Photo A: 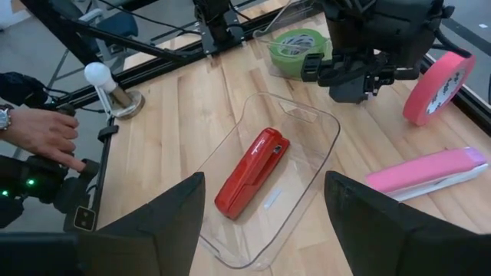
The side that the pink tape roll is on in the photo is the right.
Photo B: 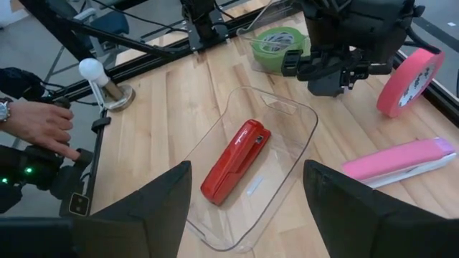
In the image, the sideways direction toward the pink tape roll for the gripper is right.
